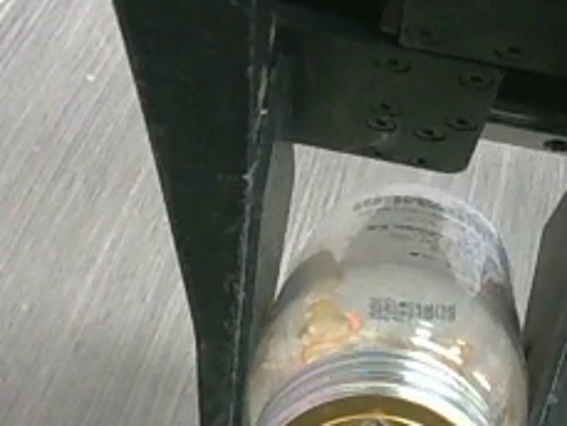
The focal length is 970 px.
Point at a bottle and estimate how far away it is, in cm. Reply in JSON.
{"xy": [387, 382], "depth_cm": 13.8}
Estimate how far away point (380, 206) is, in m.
0.188
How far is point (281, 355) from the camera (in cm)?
15.6
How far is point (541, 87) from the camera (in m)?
0.182
